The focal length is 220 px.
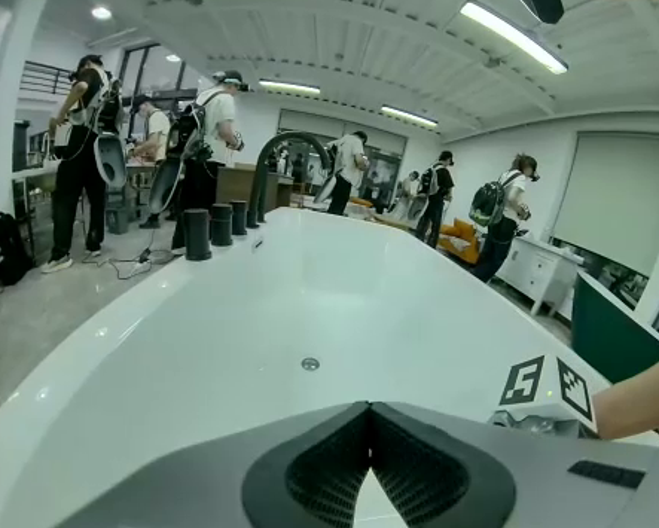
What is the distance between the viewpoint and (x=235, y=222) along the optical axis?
0.557 metres

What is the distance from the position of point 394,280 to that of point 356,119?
222.43 inches

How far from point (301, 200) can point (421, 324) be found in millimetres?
5360

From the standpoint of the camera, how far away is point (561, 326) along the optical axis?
65.61 inches

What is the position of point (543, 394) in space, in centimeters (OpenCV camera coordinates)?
(18.0, 10.9, 11.8)

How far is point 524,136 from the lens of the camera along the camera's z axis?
279.7cm

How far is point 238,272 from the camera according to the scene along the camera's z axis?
1.679 feet

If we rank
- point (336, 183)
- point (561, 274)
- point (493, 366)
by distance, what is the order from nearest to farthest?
1. point (493, 366)
2. point (561, 274)
3. point (336, 183)

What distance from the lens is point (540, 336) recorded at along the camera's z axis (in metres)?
0.313

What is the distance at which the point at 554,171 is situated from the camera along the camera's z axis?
223.2 cm

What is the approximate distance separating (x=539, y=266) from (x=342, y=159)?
2.755 meters

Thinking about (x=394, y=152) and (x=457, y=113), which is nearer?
(x=457, y=113)

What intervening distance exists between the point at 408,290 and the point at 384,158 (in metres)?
5.743

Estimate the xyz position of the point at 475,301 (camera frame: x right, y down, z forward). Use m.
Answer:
(0.404, 0.097, 0.537)

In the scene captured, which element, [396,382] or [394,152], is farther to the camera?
[394,152]

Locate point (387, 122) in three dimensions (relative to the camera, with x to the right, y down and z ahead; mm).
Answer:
(1372, -3701, 5292)

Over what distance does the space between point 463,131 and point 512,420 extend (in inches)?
236.50

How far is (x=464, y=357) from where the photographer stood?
1.647ft

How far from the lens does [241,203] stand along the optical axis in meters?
0.556

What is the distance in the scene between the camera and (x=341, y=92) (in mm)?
4439

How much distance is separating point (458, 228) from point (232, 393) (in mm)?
4396

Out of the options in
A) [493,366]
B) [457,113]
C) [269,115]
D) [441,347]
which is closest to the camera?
[493,366]

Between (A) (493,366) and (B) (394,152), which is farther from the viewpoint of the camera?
(B) (394,152)
